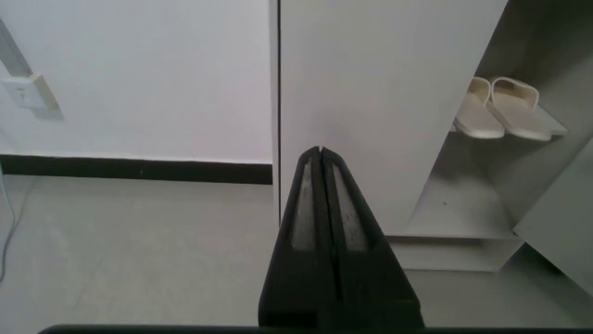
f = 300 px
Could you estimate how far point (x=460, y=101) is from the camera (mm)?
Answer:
365
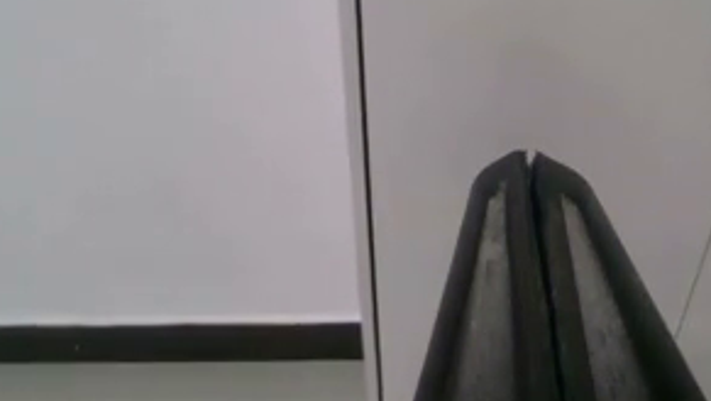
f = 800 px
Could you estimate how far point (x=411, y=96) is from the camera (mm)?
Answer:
428
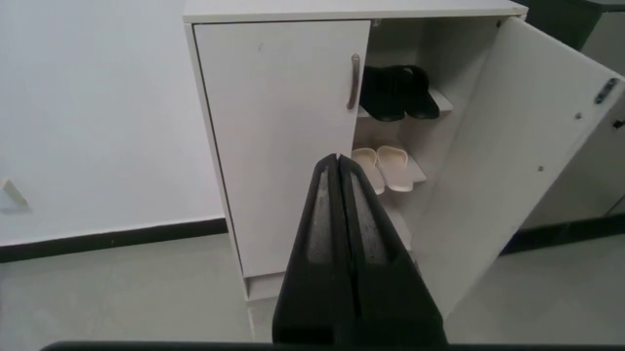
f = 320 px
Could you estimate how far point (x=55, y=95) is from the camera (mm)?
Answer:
623
